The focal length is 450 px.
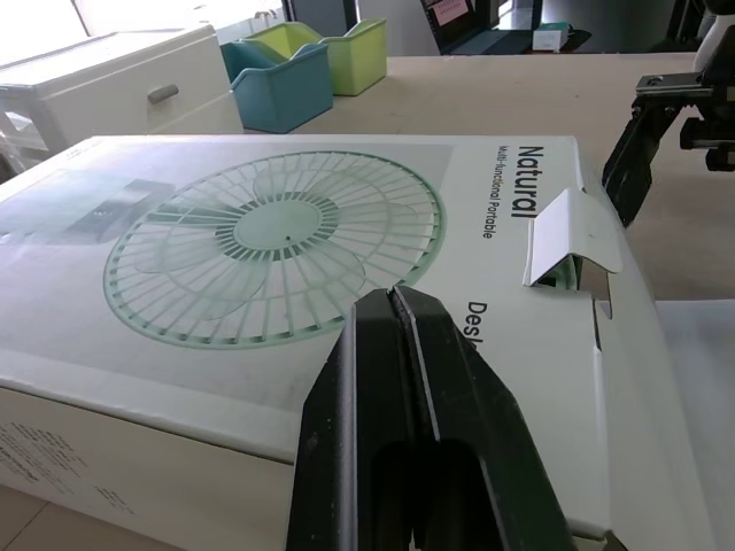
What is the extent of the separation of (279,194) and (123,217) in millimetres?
59

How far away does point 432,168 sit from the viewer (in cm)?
16.9

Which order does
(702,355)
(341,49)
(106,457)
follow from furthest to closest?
(341,49)
(702,355)
(106,457)

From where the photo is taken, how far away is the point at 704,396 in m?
0.173

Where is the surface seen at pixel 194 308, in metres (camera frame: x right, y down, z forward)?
(-0.048, 0.010, 0.121)

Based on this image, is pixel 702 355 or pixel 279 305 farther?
pixel 702 355

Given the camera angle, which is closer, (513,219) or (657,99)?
(513,219)

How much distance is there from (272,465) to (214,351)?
3.3 centimetres

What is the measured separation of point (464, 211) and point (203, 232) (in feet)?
0.284

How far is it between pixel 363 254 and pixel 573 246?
0.057 metres

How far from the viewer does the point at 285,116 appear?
442 mm

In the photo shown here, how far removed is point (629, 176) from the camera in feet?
0.655

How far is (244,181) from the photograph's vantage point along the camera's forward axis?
0.177 m

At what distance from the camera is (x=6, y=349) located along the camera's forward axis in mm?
117

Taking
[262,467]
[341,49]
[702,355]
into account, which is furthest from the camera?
[341,49]

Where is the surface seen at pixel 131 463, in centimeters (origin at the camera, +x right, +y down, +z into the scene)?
(-6.2, 5.0, 11.4)

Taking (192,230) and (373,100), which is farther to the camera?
(373,100)

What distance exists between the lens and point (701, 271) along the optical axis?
0.745 ft

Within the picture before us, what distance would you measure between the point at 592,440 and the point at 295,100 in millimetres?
434

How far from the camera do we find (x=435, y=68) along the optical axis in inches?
22.89

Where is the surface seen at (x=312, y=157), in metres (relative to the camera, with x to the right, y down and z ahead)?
(-0.024, -0.047, 0.187)

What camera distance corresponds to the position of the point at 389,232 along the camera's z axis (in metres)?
0.140

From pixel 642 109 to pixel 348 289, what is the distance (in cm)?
17.5
